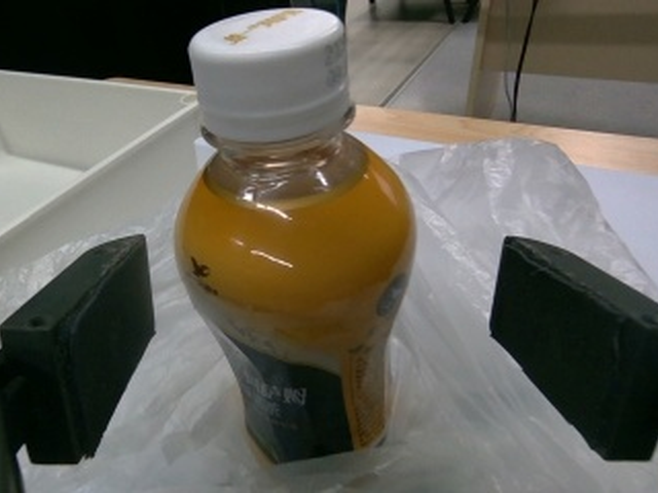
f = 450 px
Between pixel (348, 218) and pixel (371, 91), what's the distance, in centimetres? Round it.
229
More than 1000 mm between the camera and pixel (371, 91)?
yes
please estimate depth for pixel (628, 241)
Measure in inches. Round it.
11
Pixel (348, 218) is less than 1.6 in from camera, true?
no
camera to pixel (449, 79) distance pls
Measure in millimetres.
2279
